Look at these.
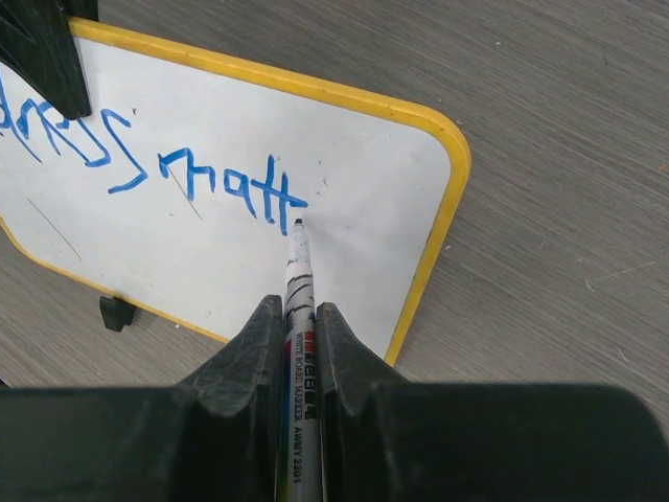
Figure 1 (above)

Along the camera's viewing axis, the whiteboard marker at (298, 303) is 13 cm out.
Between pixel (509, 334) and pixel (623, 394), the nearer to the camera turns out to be pixel (623, 394).
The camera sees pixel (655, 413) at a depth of 30 cm.
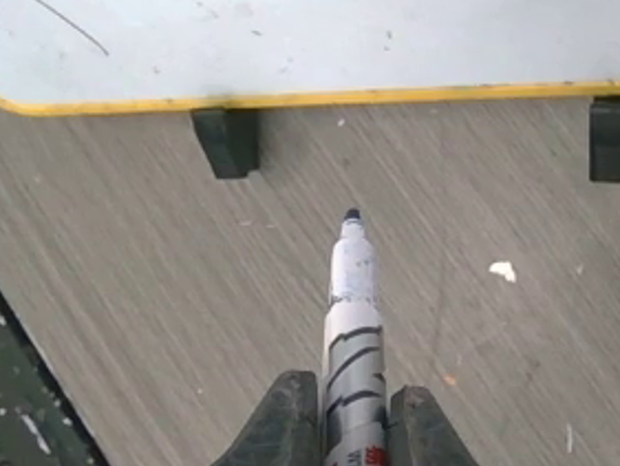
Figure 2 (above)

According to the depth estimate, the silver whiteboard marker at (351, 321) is 15 cm from the camera.
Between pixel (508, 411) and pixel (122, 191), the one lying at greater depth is pixel (122, 191).
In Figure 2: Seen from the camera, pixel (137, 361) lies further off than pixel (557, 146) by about 7 cm.
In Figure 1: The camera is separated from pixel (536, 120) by 33 cm.
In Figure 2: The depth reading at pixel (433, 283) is 35 cm.
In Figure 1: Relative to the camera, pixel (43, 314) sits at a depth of 36 cm.
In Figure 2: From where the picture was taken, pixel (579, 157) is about 33 cm away.
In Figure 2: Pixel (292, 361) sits 38 cm from the camera.
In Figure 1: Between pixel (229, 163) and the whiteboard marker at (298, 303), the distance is 8 cm.
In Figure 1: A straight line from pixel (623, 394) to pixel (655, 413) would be 34 cm long.
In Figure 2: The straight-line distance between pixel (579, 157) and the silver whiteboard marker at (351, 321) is 20 cm.
